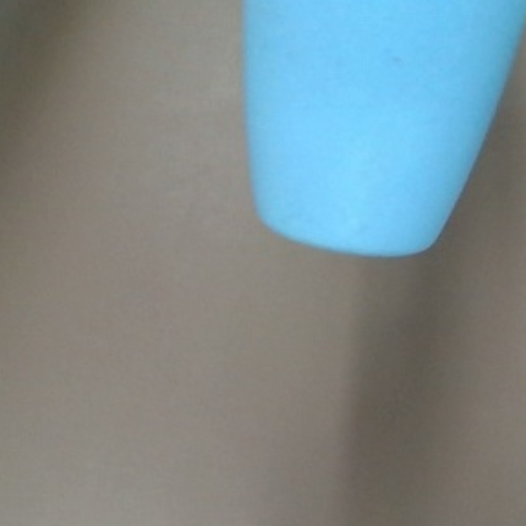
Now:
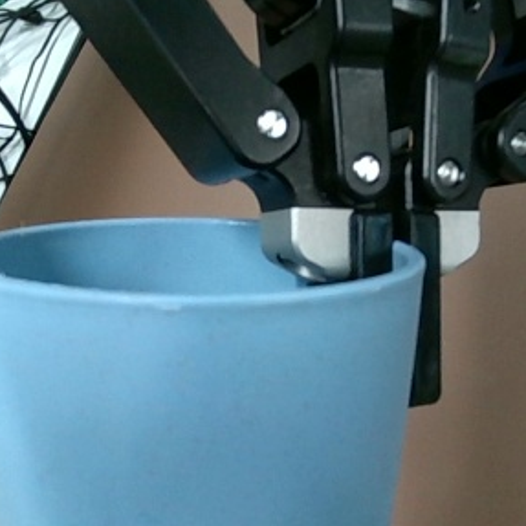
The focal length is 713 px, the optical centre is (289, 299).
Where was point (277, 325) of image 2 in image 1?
out of view
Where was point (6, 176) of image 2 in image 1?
out of view
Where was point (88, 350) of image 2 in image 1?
out of view
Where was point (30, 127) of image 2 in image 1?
out of view
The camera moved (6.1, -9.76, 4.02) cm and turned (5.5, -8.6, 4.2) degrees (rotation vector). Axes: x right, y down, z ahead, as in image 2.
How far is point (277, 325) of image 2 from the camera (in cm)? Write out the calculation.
Match in image 1: out of view, so can't triangulate
Estimated depth: about 9.6 cm
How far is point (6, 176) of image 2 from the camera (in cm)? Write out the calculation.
Match in image 1: out of view, so can't triangulate
Estimated depth: about 80.5 cm
